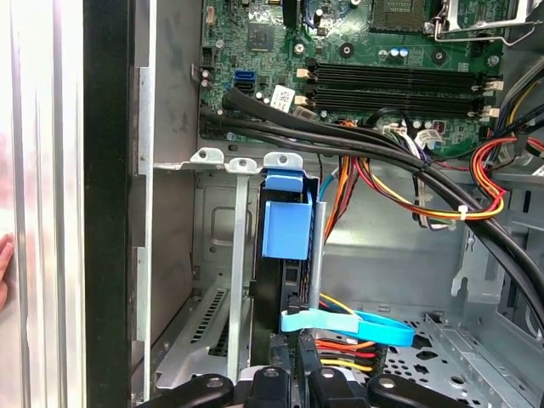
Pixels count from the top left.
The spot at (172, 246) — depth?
25.1 cm
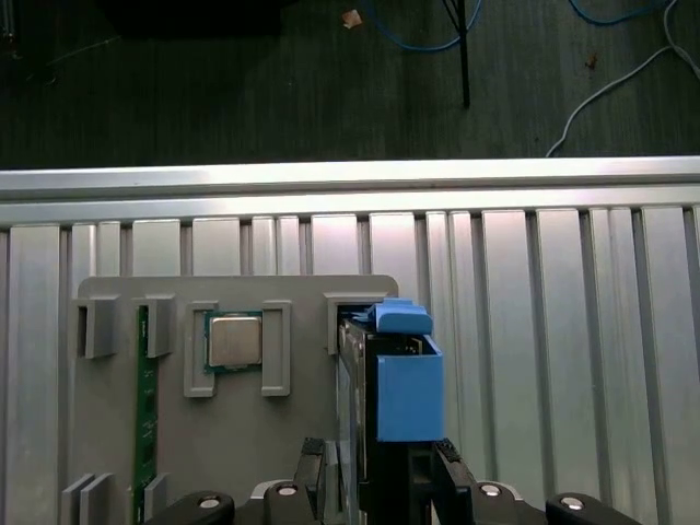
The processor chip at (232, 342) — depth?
26.4 cm
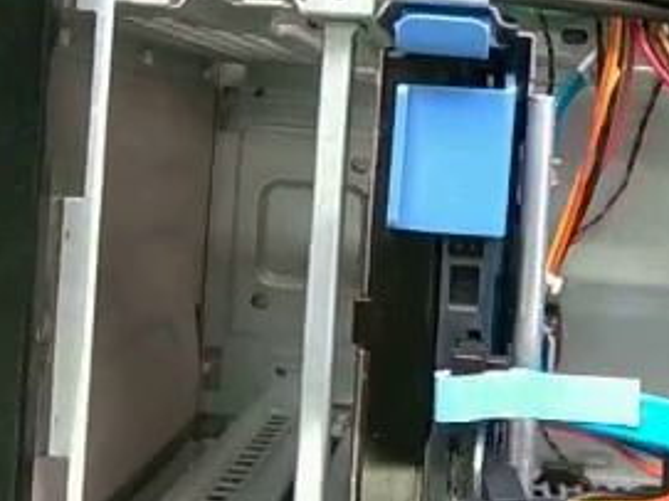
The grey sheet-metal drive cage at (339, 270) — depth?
18.2 cm
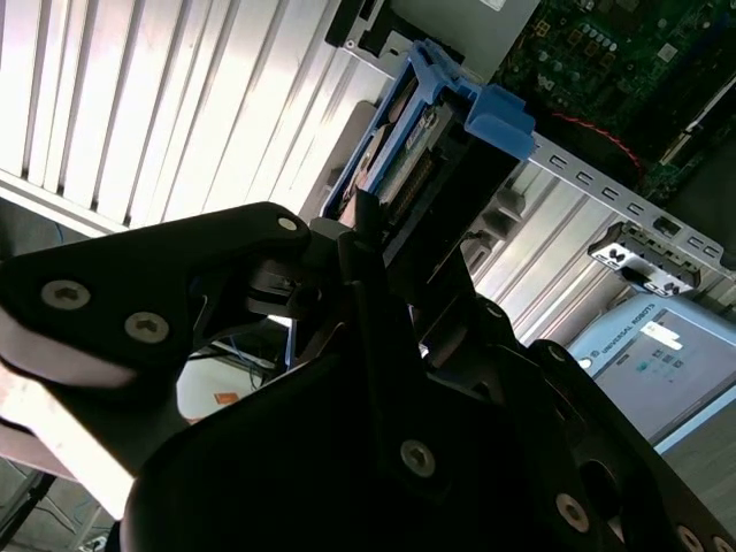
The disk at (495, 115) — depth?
11.2 cm
